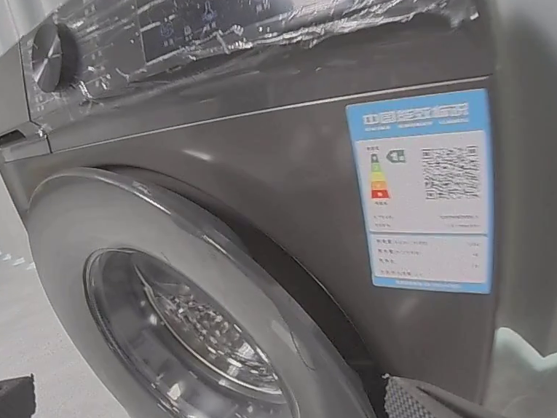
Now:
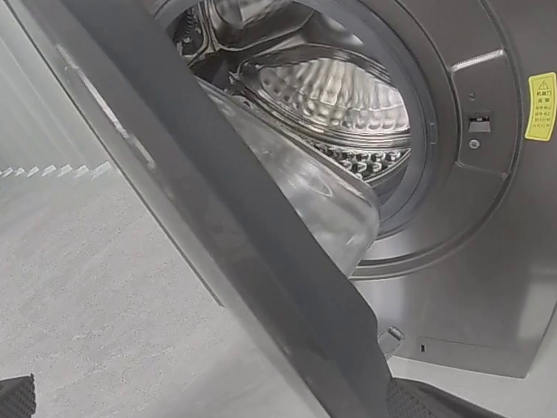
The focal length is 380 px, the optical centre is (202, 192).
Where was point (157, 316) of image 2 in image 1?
out of view
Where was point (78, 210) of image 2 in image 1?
[51, 315]
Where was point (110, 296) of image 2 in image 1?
[58, 415]
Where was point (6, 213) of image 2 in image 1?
out of view
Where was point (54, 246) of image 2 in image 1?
[20, 346]
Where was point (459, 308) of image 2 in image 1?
out of view
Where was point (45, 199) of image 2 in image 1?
[25, 293]
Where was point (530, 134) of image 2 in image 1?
out of view
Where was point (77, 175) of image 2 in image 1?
hidden
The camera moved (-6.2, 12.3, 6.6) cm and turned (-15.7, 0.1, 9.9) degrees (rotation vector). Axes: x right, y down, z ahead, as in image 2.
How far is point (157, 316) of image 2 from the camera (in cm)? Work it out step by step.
Match in image 1: out of view, so can't triangulate
Estimated depth ≈ 88.6 cm
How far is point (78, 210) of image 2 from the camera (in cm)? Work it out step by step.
Match in image 1: (51, 315)
Lens distortion: too large to triangulate
Estimated depth ≈ 152.5 cm
